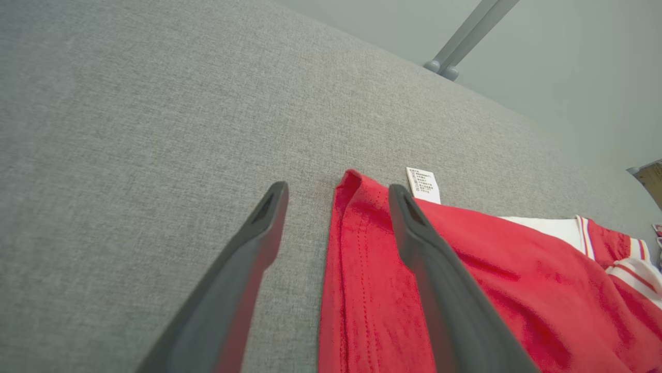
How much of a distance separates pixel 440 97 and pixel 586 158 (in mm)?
291

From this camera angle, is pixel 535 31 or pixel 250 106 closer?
pixel 250 106

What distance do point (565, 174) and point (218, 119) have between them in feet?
1.25

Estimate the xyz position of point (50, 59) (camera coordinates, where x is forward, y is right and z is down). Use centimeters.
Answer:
(13.6, -16.0, -6.8)

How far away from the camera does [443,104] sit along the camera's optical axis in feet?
0.85

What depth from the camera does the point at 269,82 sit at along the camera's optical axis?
0.18 m

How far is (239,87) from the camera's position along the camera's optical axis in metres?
0.17

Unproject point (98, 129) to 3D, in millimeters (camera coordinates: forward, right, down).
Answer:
(128, -120, -26)

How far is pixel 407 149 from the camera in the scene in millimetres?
202

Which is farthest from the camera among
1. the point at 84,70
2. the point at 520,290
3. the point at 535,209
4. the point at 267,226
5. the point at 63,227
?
the point at 535,209

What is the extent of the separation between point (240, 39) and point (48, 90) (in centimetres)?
12.3

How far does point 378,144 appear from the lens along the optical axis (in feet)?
0.63

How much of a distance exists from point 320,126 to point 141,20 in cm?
14.5

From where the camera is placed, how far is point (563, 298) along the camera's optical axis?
0.17 metres

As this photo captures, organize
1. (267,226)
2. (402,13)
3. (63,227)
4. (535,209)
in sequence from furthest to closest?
(402,13) > (535,209) > (63,227) > (267,226)

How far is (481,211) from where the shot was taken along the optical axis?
0.656ft

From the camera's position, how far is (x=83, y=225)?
0.11 m

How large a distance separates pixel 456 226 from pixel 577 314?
0.358 feet

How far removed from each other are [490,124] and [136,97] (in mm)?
323

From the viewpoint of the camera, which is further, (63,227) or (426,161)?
(426,161)

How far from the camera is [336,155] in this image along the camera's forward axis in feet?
0.57

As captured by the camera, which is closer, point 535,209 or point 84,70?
point 84,70

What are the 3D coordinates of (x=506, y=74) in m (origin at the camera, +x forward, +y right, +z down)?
(0.587, 0.426, -0.249)
